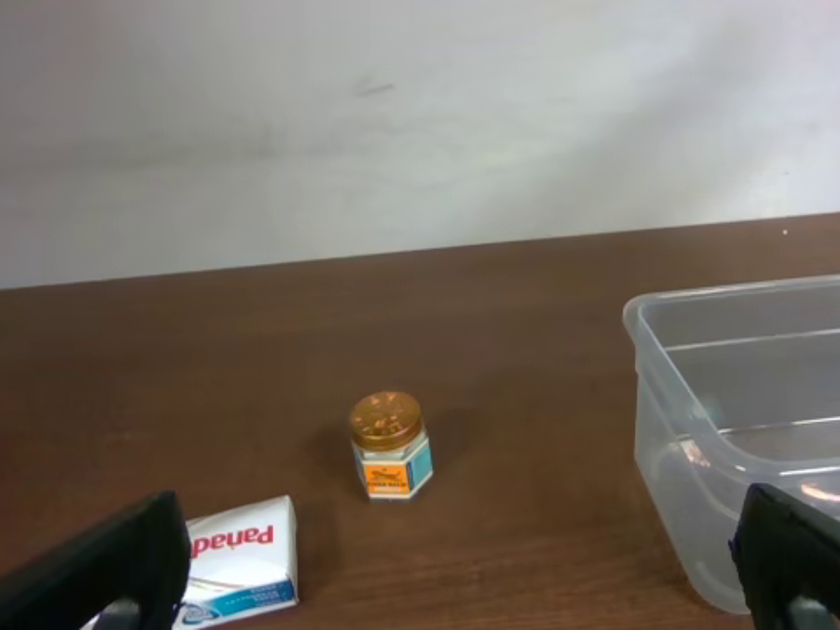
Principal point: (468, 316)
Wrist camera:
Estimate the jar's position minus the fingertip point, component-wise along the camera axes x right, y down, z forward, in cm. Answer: -4.2, 2.0, 20.3
